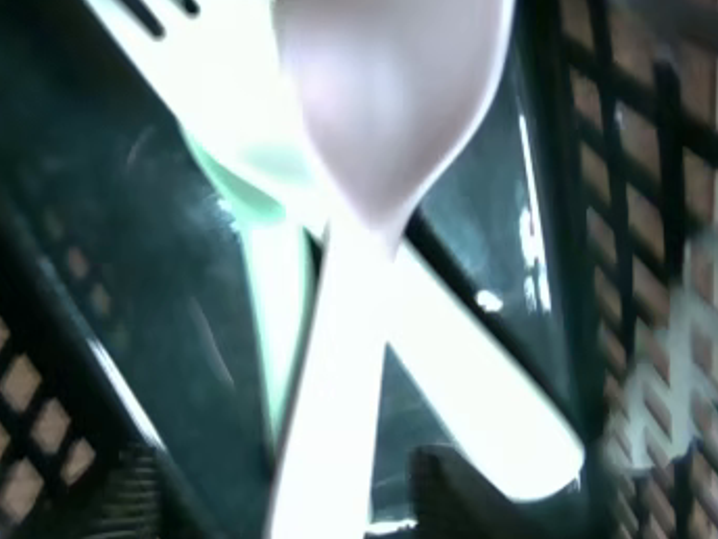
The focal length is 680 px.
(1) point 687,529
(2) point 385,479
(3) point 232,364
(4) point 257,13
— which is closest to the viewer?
(4) point 257,13

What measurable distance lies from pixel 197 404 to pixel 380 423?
4.2 centimetres

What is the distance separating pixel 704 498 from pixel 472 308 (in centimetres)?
5.1

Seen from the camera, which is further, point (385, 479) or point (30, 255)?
point (385, 479)

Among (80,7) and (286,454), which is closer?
(80,7)

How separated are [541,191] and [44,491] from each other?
0.106m

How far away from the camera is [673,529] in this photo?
0.132 metres

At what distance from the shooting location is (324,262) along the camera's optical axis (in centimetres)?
12.6

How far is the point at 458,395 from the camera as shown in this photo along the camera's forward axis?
15.3 centimetres

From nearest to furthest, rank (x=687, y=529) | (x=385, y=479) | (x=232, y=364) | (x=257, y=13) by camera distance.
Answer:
(x=257, y=13)
(x=687, y=529)
(x=232, y=364)
(x=385, y=479)

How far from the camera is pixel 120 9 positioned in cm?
10.2

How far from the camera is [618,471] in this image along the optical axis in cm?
15.5

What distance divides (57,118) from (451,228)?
7.5cm

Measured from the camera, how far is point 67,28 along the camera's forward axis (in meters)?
0.105

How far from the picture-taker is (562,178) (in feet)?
0.401

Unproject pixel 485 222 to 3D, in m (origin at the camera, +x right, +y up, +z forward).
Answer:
(0.023, 0.009, 0.132)

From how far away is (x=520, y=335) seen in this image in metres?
0.147

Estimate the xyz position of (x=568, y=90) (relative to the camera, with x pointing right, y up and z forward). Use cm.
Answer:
(3.1, 2.7, 10.6)

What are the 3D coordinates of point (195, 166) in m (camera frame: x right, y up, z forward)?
(-0.030, 0.019, 0.121)

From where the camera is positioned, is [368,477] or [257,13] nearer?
[257,13]

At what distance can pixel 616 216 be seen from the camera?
106mm
